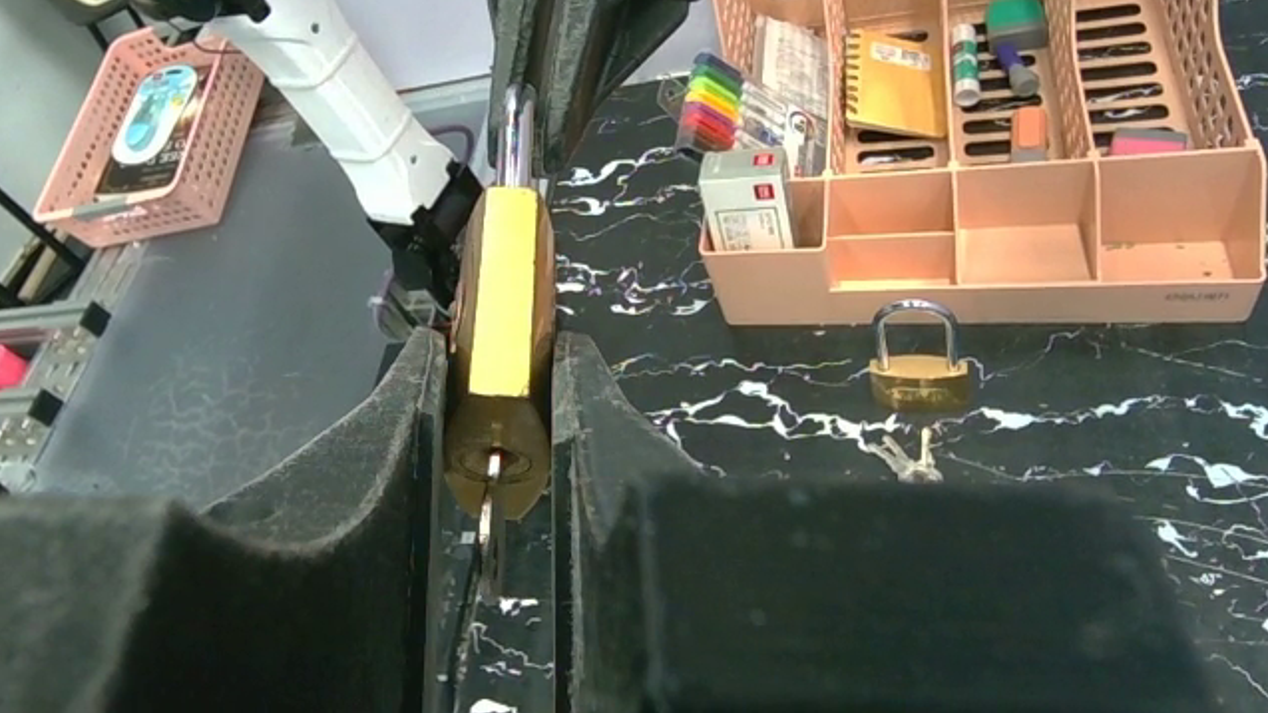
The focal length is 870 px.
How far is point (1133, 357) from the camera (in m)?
0.54
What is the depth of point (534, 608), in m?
0.57
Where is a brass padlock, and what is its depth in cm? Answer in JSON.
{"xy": [922, 385], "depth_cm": 54.8}
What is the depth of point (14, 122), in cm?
243.0
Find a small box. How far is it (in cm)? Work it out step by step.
Position in the image: (741, 176)
Opposite edges: (741, 149), (749, 250)
Size in the image = √((749 - 741)² + (250 - 149)²) = 101 px
Actual size ≈ 7.0 cm
Distance = focal length × actual size / size in the image = 870 × 7.0 / 101 = 60.3 cm
